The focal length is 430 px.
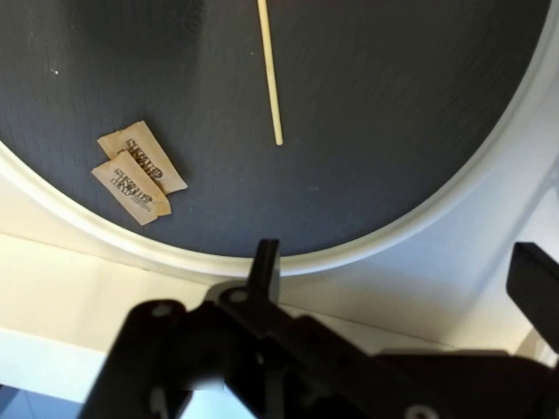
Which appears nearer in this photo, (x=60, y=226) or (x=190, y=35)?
(x=190, y=35)

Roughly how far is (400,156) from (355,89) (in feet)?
0.203

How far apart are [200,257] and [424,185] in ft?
0.693

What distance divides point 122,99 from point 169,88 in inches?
1.56

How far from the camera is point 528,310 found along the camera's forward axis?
14.0cm

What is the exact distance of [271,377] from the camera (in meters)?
0.096

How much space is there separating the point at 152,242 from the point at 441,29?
0.975 feet

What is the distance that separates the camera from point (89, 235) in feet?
1.453

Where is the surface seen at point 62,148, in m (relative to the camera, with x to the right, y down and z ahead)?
(-0.177, -0.050, 0.366)

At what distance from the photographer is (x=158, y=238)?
40.3 centimetres

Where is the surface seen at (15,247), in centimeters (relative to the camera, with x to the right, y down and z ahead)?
(-26.8, 3.8, 45.9)

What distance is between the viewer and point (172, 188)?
363 millimetres

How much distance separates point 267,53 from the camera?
11.39 inches

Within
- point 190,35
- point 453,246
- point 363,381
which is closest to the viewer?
point 363,381

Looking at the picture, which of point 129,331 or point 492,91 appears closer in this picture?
point 129,331

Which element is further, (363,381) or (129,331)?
(129,331)

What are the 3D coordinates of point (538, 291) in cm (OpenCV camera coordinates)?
(8.5, 2.7, 13.4)

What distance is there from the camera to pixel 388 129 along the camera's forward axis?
0.997 feet

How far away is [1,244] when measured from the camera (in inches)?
18.08

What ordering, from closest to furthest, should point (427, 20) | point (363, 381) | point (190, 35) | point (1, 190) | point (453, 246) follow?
1. point (363, 381)
2. point (427, 20)
3. point (190, 35)
4. point (453, 246)
5. point (1, 190)

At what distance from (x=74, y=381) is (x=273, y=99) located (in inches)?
12.82

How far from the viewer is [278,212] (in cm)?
36.3

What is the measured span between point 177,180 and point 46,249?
0.650 ft
